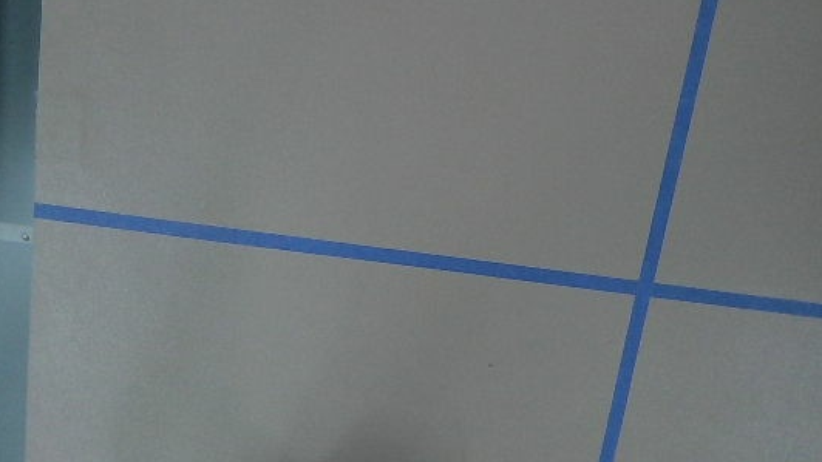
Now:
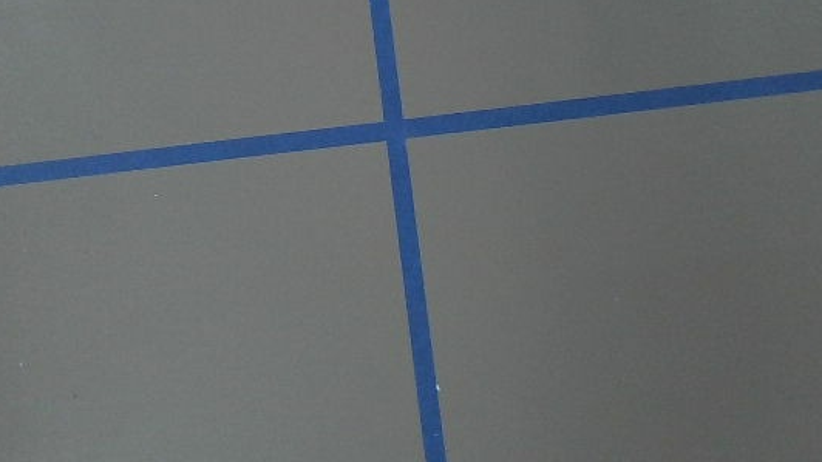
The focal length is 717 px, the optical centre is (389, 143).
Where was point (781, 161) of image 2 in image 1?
out of view
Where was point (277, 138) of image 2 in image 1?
out of view
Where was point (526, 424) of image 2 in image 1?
out of view
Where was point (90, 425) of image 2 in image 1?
out of view
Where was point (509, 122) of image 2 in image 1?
out of view
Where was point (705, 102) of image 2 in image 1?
out of view
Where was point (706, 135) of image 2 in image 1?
out of view
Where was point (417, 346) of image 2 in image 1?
out of view
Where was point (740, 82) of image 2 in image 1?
out of view
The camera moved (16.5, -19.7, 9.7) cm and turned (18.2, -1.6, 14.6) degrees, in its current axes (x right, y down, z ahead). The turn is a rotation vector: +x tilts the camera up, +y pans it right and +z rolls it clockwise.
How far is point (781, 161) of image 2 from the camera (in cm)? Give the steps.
Same point in image 1: out of view, so can't triangulate
Depth by eye ≈ 36.4 cm
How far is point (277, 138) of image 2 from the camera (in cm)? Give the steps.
Same point in image 1: out of view, so can't triangulate
Depth by eye ≈ 36.8 cm
